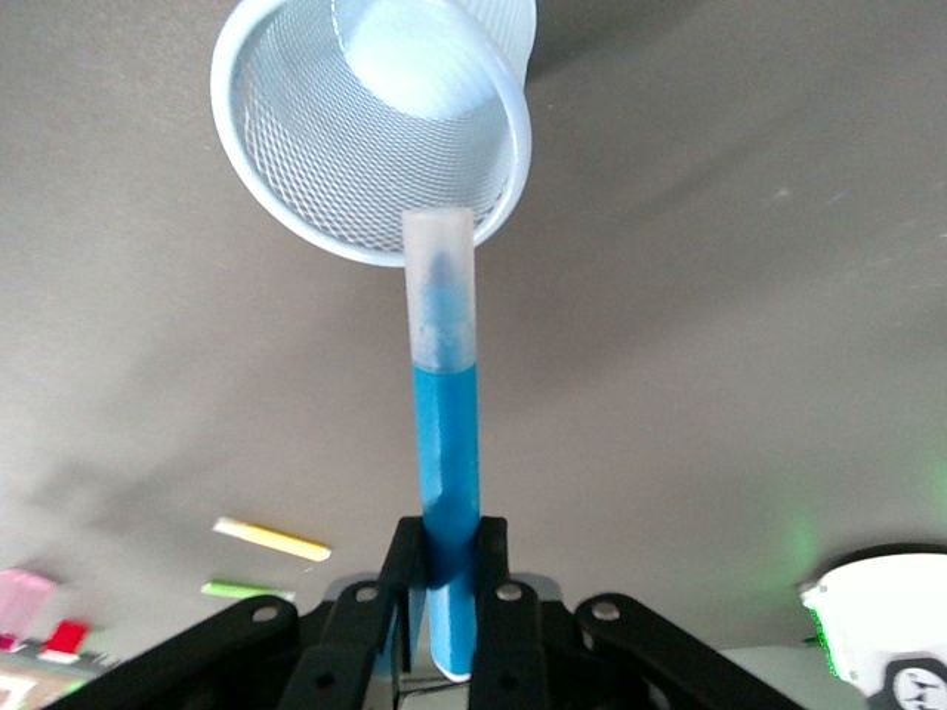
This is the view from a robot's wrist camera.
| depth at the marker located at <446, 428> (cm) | 13.4 |
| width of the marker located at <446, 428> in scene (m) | 0.015 |
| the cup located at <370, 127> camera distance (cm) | 22.6 |
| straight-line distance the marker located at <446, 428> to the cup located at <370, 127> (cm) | 14.5 |
